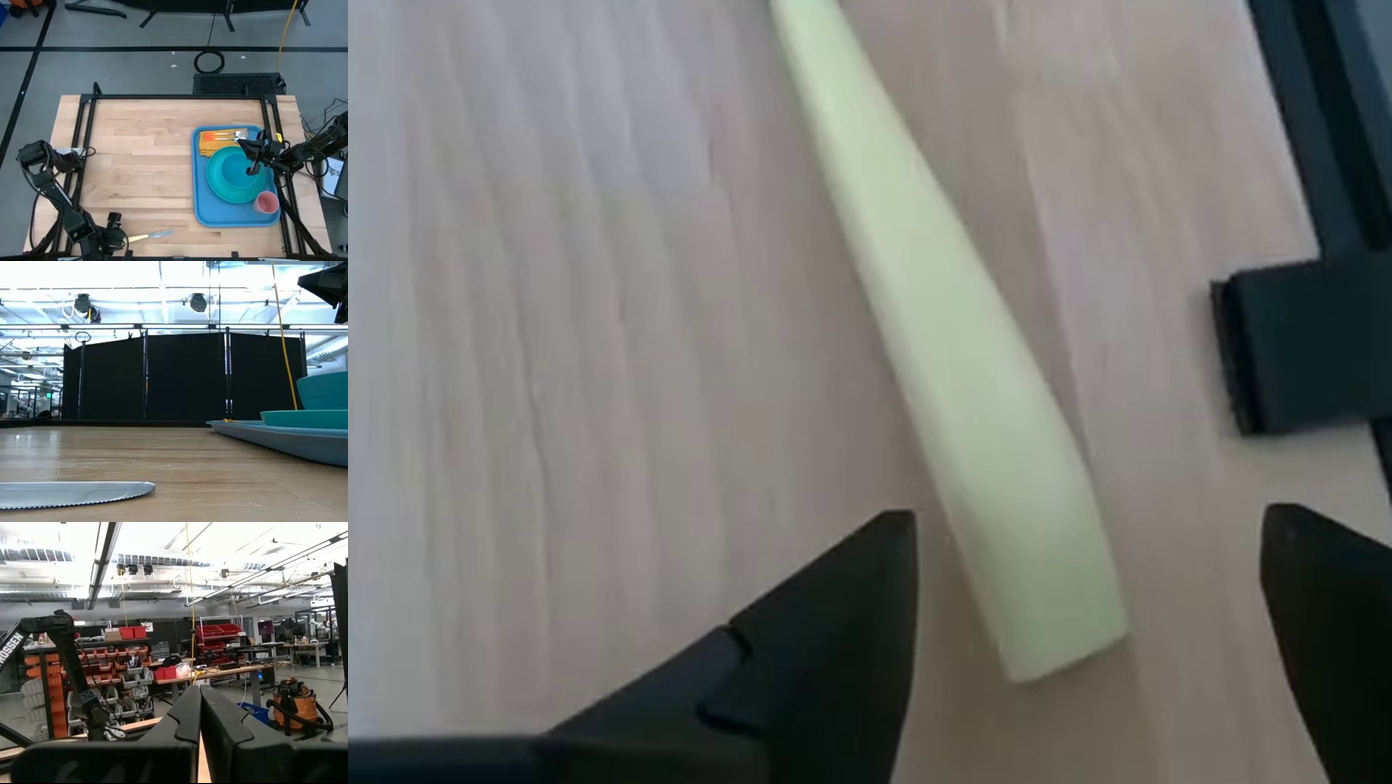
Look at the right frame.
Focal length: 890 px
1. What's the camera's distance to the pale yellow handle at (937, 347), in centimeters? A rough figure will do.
Looks like 13 centimeters.
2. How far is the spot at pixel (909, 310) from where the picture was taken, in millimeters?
The depth is 130 millimeters.
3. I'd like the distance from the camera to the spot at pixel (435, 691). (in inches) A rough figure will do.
It's 5 inches away.
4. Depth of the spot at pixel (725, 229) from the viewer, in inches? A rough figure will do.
6 inches, roughly.
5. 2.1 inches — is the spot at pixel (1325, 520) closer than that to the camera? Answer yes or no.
no
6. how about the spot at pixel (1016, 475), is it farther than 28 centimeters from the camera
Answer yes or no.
no
